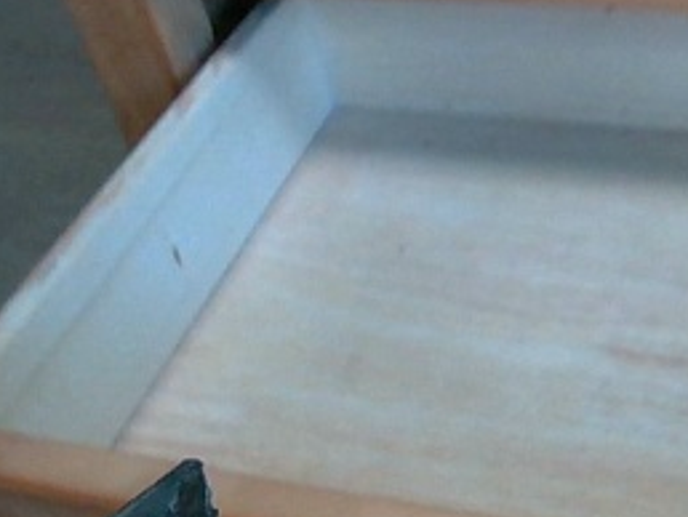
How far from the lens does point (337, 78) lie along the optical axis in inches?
19.85

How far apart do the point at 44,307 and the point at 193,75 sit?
134mm

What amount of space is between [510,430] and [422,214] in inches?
4.74

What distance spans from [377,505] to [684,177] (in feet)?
0.858

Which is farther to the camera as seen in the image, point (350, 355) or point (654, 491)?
point (350, 355)

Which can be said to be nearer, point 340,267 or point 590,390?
point 590,390

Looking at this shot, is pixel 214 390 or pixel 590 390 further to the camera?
pixel 214 390

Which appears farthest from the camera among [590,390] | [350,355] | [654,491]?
[350,355]

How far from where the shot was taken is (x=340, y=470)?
363mm

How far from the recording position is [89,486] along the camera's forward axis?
9.61 inches

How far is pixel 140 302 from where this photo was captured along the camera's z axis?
1.282ft

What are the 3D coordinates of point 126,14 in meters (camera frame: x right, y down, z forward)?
(-0.080, -0.092, 0.418)

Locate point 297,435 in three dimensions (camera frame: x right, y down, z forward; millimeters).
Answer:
(-15, 61, 378)

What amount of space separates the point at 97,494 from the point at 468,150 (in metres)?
0.272

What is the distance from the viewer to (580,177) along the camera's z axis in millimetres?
444

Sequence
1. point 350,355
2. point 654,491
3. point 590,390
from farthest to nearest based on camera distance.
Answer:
point 350,355 → point 590,390 → point 654,491

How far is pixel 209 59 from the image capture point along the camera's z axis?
43.4cm

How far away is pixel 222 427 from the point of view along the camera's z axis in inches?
15.26

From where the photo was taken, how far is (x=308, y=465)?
0.368 metres

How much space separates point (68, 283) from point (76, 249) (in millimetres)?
12

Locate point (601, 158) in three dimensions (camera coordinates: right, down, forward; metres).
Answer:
(0.111, -0.043, 0.449)

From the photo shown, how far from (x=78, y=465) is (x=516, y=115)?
0.290 meters

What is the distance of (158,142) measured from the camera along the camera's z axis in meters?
0.397
